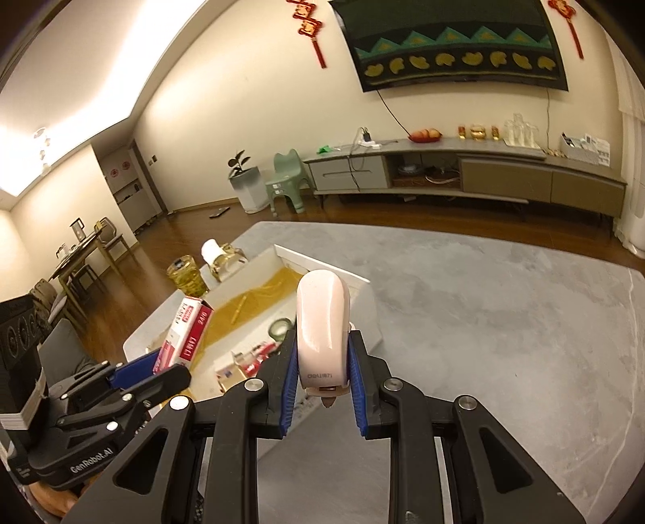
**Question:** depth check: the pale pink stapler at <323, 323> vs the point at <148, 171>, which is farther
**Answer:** The point at <148, 171>.

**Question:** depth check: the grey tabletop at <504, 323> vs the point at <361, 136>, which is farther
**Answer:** The point at <361, 136>.

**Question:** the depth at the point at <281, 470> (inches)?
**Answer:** 9.5 inches.

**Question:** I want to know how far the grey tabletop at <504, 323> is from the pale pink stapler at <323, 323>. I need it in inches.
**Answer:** 13.8 inches.

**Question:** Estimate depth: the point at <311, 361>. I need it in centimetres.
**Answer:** 10.4 centimetres.

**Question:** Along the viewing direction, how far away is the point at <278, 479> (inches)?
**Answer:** 9.1 inches.

